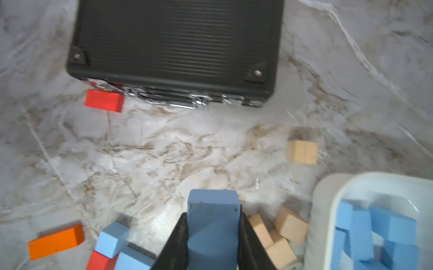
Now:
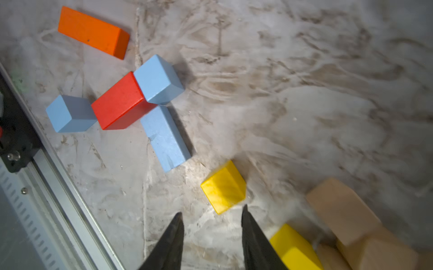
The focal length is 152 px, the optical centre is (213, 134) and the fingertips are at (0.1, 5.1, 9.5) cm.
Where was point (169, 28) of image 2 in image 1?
[102, 203]
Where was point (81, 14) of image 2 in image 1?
[43, 238]
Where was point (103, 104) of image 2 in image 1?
out of view
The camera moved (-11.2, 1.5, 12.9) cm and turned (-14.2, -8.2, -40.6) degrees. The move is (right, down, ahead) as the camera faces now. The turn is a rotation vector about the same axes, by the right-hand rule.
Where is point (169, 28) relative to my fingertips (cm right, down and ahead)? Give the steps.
Match in image 1: (102, 203)
Lens distortion: small, but non-square pixels can throw off triangulation
Estimated depth: about 16.4 cm
Right of the camera: about -4.8 cm
Down from the camera: about -10.7 cm
From the fingertips = (right, down, depth) - fingertips = (-4.8, -10.7, 16.4) - (0.1, 5.1, 9.5) = (-4.9, -15.8, 6.9) cm
Between the fingers? no
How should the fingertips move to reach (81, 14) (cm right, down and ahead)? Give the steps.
Match in image 1: (43, 238)
Lens distortion: small, but non-square pixels can throw off triangulation
Estimated depth: about 17.3 cm
Right of the camera: about -15.1 cm
Down from the camera: about -12.8 cm
From the fingertips = (right, down, depth) - fingertips = (-15.1, -12.8, 17.3) - (0.1, 5.1, 9.5) = (-15.2, -17.9, 7.8) cm
Between the fingers? no
